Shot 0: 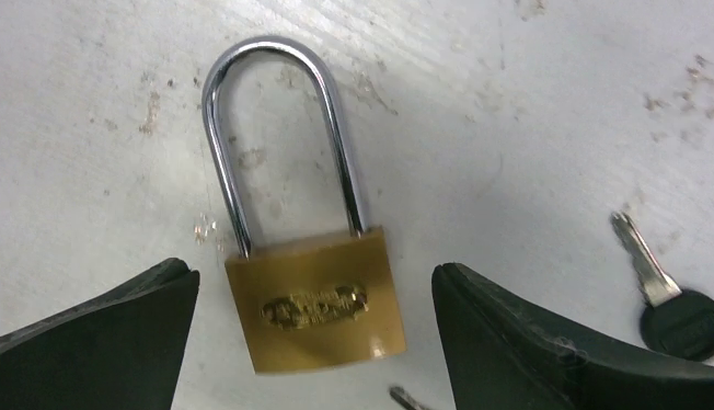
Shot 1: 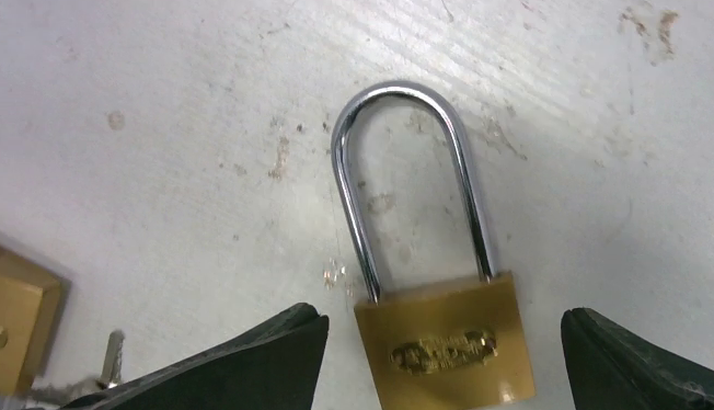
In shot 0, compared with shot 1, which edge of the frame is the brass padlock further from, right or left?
right
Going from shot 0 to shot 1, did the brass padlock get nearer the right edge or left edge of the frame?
right edge
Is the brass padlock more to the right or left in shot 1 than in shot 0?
right
